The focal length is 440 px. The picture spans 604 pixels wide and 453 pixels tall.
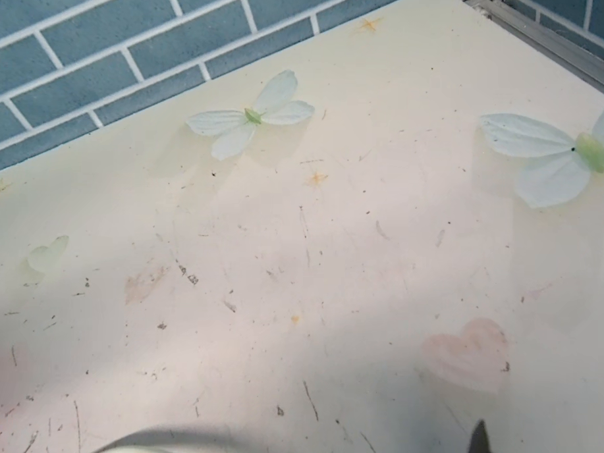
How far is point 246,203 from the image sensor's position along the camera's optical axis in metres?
0.316

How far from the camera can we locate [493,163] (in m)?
0.278

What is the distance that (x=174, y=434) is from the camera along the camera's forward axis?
21.7 cm

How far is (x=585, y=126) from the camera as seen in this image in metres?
0.279

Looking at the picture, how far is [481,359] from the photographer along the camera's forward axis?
0.670ft

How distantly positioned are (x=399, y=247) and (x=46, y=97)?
0.389m

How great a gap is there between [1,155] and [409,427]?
486 millimetres

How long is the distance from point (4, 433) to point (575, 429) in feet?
0.927

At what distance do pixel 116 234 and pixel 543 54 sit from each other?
1.152ft

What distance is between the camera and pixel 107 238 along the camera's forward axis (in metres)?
0.332

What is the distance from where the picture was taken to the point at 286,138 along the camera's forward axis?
1.150 ft

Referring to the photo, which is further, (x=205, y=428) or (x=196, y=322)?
(x=196, y=322)

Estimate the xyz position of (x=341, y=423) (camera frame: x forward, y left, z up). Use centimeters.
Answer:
(20.0, -1.7, -8.2)

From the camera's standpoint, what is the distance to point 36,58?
417mm

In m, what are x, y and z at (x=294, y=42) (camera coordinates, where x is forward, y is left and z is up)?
(0.472, 0.009, 0.183)

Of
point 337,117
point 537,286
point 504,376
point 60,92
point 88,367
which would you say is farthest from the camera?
point 60,92

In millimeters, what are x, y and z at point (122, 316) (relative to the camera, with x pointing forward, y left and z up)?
(277, 114, -53)

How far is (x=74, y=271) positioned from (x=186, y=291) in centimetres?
10.2

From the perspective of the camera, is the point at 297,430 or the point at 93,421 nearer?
the point at 297,430

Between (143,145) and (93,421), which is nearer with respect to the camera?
(93,421)

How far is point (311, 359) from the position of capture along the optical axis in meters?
0.225

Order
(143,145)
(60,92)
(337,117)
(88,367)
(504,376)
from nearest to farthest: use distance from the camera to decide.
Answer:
(504,376) → (88,367) → (337,117) → (143,145) → (60,92)

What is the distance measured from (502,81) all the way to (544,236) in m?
0.138
